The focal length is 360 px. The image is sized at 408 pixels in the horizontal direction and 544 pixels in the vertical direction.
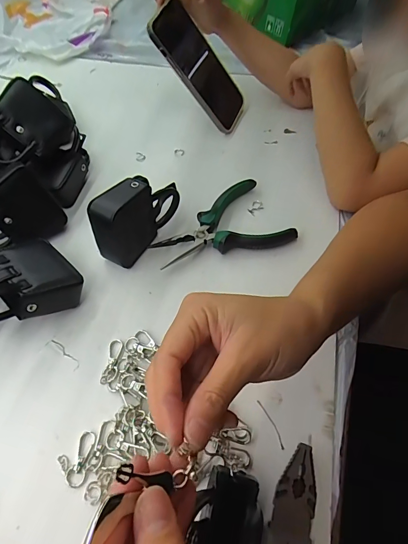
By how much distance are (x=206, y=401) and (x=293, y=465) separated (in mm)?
135

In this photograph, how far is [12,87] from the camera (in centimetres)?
38.1

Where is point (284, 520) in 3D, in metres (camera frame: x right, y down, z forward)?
(0.056, 0.174, 0.249)

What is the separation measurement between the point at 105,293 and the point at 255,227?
0.18m

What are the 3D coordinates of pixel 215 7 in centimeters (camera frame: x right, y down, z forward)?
(1.4, -33.0, 44.3)

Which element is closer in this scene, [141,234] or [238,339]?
[238,339]

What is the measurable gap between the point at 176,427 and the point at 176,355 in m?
0.04

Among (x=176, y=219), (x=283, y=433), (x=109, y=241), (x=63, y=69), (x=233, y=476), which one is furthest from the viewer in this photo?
(x=63, y=69)

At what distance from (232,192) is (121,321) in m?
0.20

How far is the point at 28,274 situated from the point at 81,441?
0.497 feet

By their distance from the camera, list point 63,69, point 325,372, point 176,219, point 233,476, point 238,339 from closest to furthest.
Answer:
point 238,339
point 233,476
point 325,372
point 176,219
point 63,69

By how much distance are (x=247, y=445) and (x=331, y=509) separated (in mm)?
73

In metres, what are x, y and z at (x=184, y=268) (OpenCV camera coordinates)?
(-0.020, -0.004, 0.377)

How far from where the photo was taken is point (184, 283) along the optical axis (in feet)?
1.22

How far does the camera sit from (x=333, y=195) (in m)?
0.41

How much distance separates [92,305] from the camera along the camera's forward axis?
1.187 feet

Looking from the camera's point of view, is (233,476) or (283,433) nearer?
(233,476)

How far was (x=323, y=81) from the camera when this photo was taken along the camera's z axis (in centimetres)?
41.6

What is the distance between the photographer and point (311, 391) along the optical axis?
12.22 inches

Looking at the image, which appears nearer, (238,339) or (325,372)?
(238,339)

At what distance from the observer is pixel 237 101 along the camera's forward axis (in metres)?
0.54

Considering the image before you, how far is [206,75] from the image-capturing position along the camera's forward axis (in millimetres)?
537

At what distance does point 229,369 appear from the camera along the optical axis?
191 millimetres
